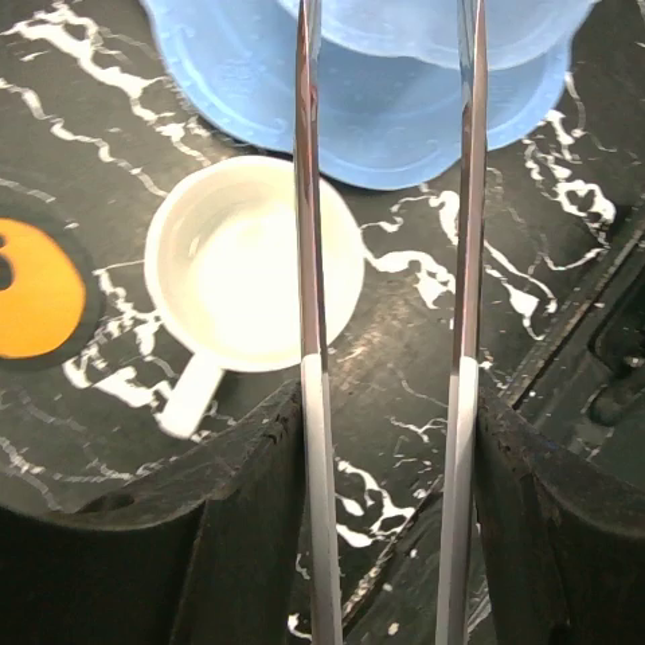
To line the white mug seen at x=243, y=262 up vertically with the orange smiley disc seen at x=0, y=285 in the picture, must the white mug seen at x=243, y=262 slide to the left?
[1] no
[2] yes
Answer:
2
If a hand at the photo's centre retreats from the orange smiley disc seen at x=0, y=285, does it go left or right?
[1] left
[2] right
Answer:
2
